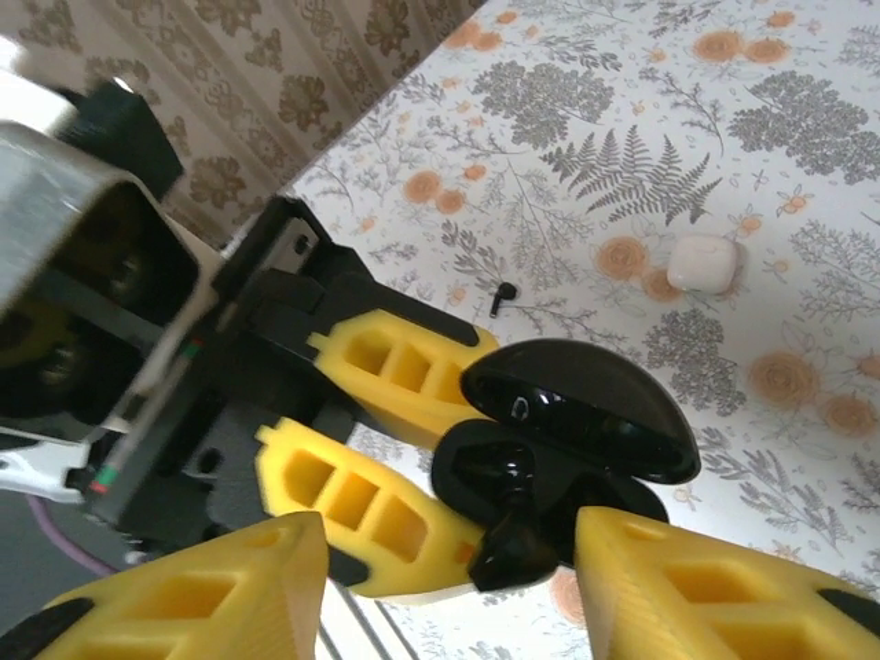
- Which horizontal side of the earbud located at x=530, y=543 does the robot's hand occupy in the photo?
A) left B) right
- A)
- If we want the gripper closer to the small white rounded box located at x=701, y=263, do we nudge it right or left?
A) left B) right
- B)
- From the earbud located at x=530, y=543, which vertical direction in the image leads to the small white rounded box located at x=701, y=263? Select up or down.
A) up B) down
- A)
- Looking at the small white rounded box located at x=701, y=263, would the earbud located at x=530, y=543 have to come closer to the camera or go farther from it to end up there?
A) closer B) farther
- B)
